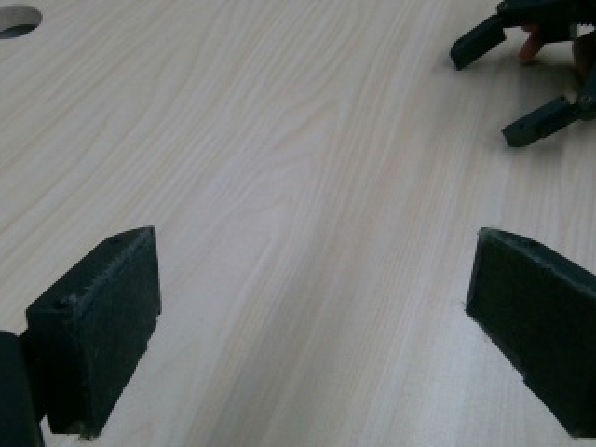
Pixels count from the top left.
1. I want to know how far pixel column 17, row 263 is from pixel column 298, row 216. In m, please.
Straight line: 0.160 m.
2. Between pixel column 298, row 216 and pixel column 56, row 77, which is nearer the lens?
It looks like pixel column 298, row 216 is nearer.
3. Quick one: depth of pixel column 114, row 421? In m, please.
Maybe 0.179 m.
4. At what distance from the camera does pixel column 17, row 263 appear? In m, please.
It's 0.214 m away.
5. Give an estimate of the distance between pixel column 153, row 190 and pixel column 114, row 421. In m, please.
Close to 0.130 m.
